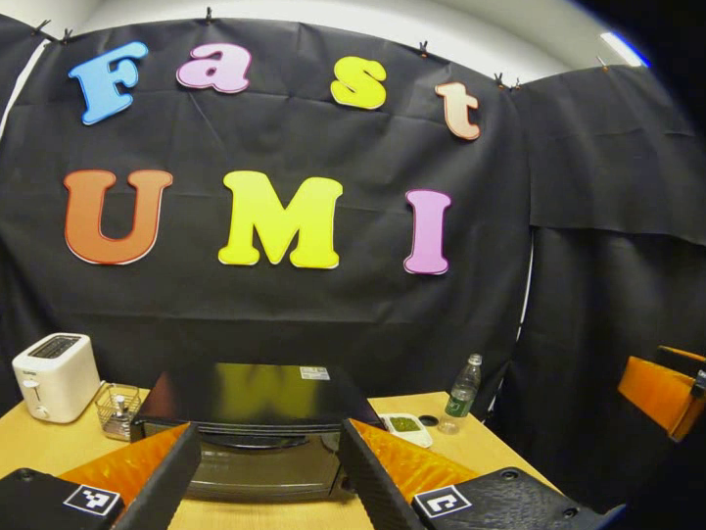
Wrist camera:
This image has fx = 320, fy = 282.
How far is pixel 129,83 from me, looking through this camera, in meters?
About 0.574 m
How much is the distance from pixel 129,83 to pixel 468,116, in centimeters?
About 104.6 cm
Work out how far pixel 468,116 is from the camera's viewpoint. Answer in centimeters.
About 90.2 cm
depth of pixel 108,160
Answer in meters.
About 0.588 m
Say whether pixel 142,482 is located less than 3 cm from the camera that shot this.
Nope
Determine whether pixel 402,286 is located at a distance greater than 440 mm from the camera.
Yep
